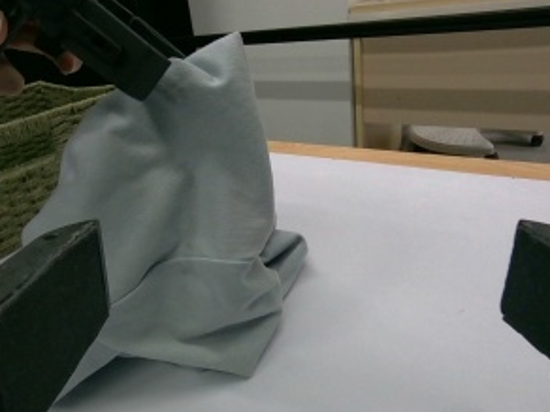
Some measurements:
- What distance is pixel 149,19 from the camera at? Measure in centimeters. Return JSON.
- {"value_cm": 151.5}
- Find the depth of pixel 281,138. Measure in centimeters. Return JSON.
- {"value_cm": 181.0}
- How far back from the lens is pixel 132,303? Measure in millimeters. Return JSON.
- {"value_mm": 228}
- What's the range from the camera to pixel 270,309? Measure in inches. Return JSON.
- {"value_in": 10.1}
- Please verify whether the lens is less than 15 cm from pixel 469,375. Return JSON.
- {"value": false}
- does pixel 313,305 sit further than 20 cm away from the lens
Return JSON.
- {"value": true}
